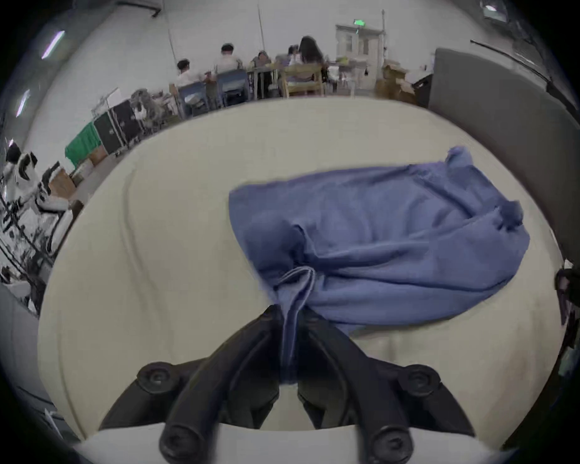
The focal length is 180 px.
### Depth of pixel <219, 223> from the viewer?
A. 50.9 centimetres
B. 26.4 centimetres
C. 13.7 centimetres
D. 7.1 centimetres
B

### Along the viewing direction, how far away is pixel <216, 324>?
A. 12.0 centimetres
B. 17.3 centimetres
B

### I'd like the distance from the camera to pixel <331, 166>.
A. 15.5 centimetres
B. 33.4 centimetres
B

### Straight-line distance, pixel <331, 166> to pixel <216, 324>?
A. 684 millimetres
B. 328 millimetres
B

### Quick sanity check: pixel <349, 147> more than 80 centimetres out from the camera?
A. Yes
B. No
B

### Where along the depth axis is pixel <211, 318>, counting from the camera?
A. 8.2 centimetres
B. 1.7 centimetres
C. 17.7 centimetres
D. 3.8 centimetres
C

